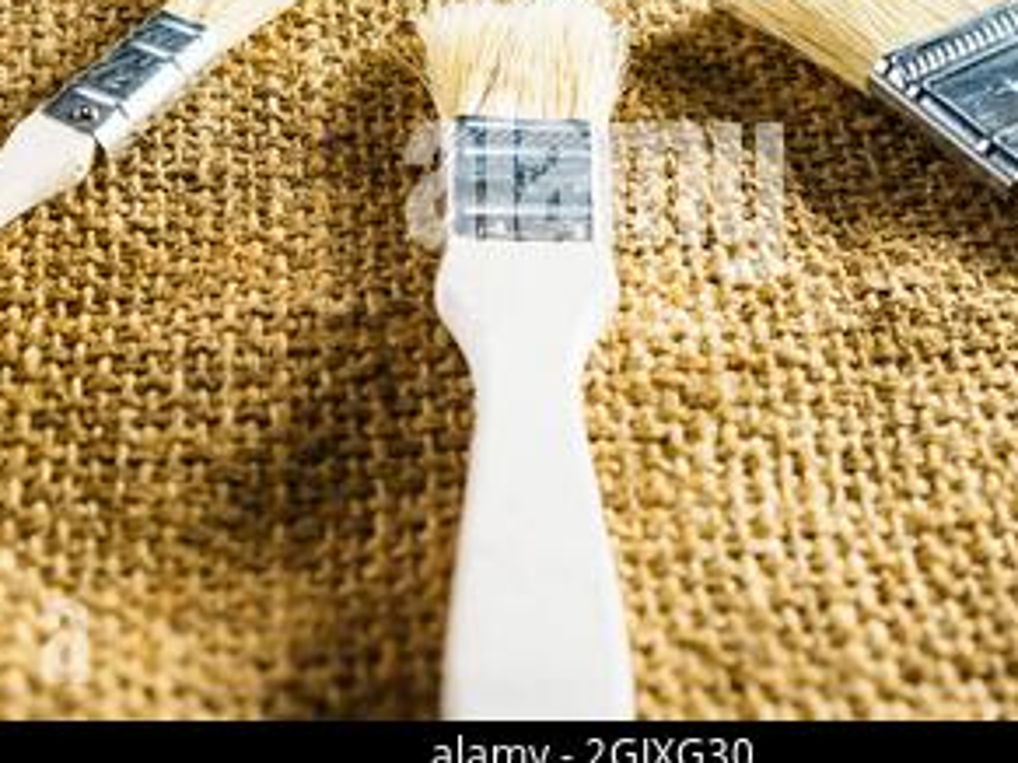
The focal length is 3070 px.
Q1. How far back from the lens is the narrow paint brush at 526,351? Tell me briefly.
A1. Looks like 40.8 centimeters.

